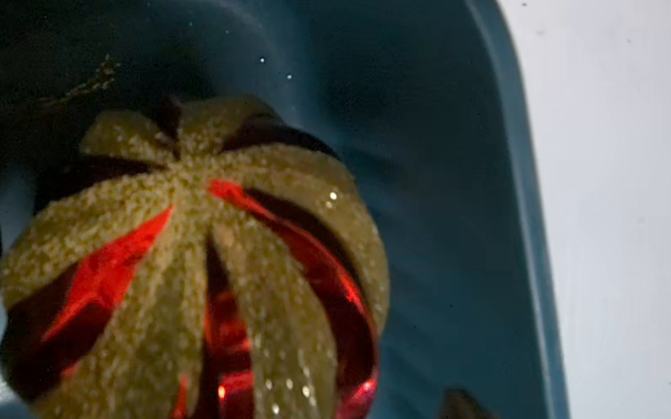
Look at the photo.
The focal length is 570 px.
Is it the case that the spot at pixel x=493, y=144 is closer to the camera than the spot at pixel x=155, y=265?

no

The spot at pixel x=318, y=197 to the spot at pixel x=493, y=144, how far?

approx. 3.5 centimeters

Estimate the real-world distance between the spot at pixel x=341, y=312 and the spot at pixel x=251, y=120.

approx. 3.5 centimeters

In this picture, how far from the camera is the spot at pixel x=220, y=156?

approx. 9.4 centimeters

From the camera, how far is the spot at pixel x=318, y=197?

approx. 10.1 centimeters

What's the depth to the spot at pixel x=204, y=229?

approx. 9.1 centimeters

